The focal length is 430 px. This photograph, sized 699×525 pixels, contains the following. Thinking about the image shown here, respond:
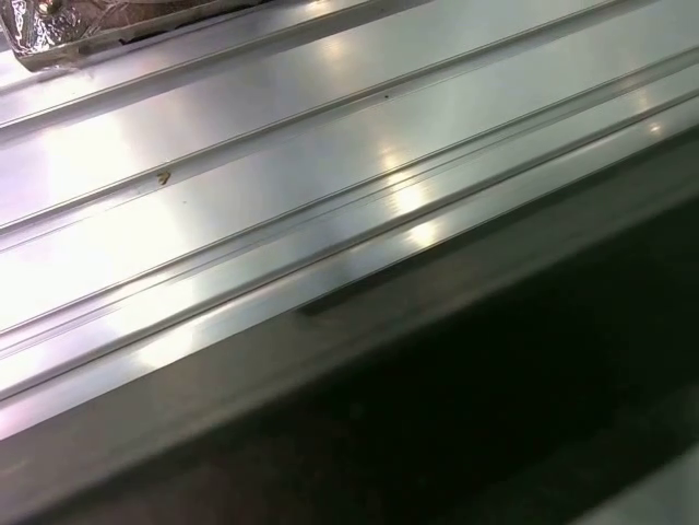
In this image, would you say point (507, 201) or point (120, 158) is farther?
point (507, 201)

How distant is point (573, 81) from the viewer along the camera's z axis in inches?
8.86

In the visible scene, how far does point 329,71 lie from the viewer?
20.7 centimetres

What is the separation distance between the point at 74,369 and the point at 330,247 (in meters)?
0.12

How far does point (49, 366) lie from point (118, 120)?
0.367 ft

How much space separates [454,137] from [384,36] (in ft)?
0.20

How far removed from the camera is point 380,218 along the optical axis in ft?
0.68

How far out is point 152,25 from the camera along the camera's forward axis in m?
0.19

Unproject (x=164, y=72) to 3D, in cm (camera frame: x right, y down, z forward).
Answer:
(-8.4, -8.9, 19.5)

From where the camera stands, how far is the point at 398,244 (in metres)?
0.21

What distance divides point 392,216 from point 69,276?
147 millimetres

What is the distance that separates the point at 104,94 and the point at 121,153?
0.03 metres

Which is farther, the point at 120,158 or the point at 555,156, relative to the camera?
the point at 555,156

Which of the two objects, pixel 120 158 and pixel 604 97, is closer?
pixel 120 158

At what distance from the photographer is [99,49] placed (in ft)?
0.62

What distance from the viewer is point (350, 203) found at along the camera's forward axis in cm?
20.6

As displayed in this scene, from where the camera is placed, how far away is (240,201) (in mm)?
198

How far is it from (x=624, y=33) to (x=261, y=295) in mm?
237

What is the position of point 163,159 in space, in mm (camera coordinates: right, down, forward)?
(-84, -49, 194)

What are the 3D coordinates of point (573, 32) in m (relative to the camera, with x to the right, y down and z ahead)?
(0.119, -0.125, 0.227)

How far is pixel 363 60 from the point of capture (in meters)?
0.21
